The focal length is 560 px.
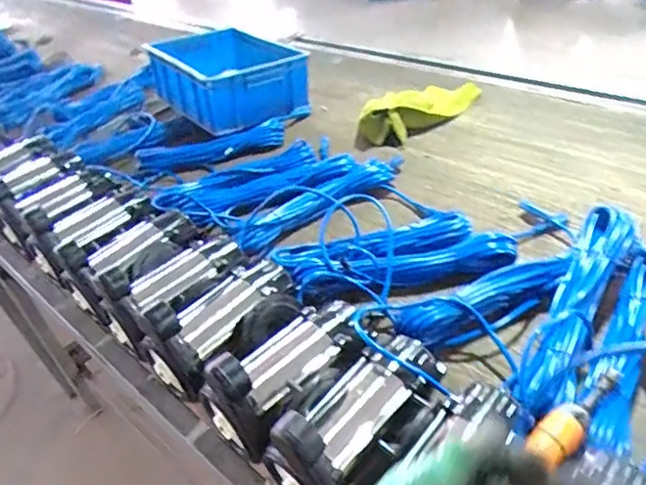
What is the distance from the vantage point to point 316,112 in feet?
4.991

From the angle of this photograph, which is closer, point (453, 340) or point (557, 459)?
point (557, 459)

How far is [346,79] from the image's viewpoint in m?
1.838

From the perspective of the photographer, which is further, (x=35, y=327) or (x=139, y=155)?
(x=35, y=327)

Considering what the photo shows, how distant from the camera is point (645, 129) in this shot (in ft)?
3.916

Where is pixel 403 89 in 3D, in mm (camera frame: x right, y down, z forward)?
(208, -394, 1444)

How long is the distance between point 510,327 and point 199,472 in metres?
1.198

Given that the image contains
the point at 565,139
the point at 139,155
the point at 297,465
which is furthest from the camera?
the point at 139,155

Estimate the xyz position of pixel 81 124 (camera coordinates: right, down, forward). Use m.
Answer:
(-0.700, -0.342, 1.630)

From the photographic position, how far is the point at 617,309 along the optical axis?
2.624 ft

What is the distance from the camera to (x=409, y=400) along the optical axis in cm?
66.8

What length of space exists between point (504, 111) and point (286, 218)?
0.618 m

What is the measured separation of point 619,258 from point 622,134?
503 millimetres

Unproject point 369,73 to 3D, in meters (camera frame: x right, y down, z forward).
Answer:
(0.155, -0.563, 1.873)

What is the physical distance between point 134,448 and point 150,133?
99.3 cm

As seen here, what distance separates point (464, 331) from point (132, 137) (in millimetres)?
1044

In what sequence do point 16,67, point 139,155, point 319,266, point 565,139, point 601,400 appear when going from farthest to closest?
point 16,67, point 139,155, point 565,139, point 319,266, point 601,400

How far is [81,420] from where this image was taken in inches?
75.87

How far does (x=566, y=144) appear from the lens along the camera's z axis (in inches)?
47.28

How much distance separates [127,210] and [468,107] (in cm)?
82.1

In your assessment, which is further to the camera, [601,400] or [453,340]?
[453,340]

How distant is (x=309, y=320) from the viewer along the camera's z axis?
80.4cm

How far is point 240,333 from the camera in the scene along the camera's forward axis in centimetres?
81.6
